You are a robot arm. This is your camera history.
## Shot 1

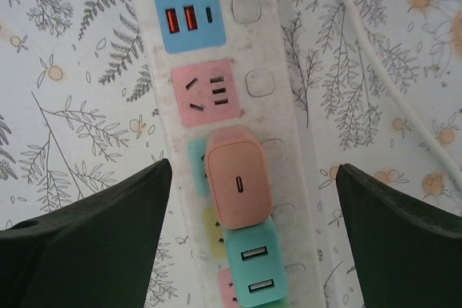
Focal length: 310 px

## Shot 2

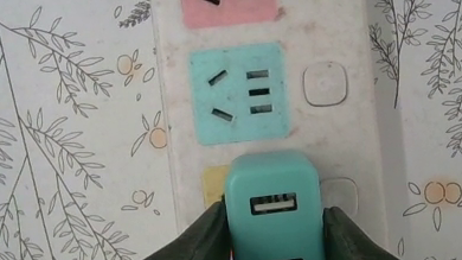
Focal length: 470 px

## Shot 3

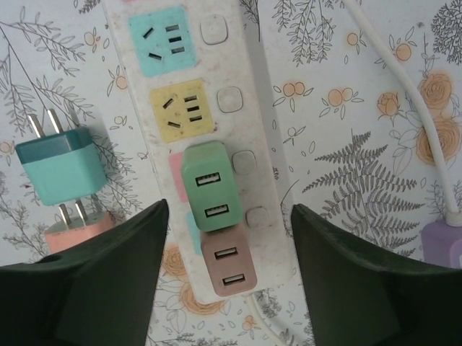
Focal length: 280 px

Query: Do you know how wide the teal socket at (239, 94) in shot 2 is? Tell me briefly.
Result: Roughly 3.4 centimetres.
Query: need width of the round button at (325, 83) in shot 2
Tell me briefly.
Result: roughly 1.6 centimetres
